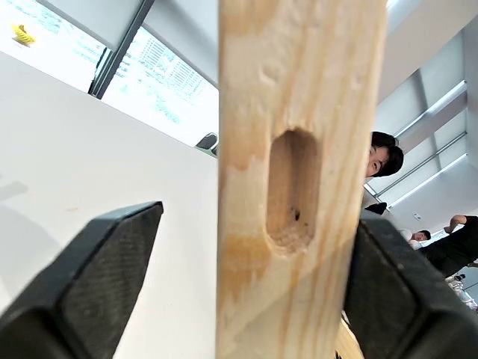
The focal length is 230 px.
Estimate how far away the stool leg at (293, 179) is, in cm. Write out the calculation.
Real size: about 4.2 cm
Opposite edges: (219, 178), (363, 180)
Size in pixels = sqrt((363 - 219)^2 + (180 - 178)^2) = 144 px
Distance from the camera = focal length * real size / size in pixels = 230 * 4.2 / 144 = 6.7 cm
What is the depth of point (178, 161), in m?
0.526
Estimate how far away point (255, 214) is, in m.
0.065
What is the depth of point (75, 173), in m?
0.310
